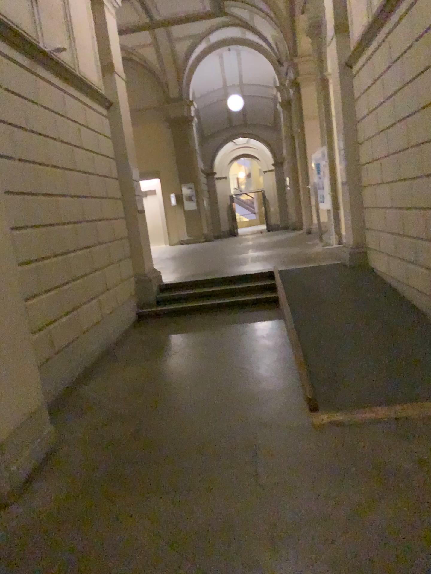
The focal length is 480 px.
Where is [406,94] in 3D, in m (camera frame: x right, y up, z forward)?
(1.74, 1.69, 4.31)

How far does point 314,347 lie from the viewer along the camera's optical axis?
411cm

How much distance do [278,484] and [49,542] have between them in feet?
3.65

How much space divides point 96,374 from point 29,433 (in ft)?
5.67

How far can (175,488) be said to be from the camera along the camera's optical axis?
2.47 meters

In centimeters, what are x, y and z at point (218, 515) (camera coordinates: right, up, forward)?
(2, -110, 221)

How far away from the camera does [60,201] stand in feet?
15.0

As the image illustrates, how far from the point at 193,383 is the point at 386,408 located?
5.16 ft

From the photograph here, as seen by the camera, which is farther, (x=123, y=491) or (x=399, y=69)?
(x=399, y=69)

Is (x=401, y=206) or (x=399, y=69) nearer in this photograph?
(x=399, y=69)

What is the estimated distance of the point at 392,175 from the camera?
485 centimetres

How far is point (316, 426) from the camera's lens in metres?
2.95

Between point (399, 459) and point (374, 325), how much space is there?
2.05m

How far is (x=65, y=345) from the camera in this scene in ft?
14.1

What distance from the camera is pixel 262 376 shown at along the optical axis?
12.8ft

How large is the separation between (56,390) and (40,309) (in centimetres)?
68

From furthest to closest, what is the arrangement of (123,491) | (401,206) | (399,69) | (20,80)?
(401,206)
(399,69)
(20,80)
(123,491)

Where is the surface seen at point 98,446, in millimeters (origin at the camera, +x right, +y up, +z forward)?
(-742, -1062, 3049)

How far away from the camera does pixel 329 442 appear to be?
108 inches

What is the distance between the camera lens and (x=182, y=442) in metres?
2.97

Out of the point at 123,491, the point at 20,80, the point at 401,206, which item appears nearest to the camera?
the point at 123,491

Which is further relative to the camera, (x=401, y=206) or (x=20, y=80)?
(x=401, y=206)

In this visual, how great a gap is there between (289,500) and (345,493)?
10.5 inches
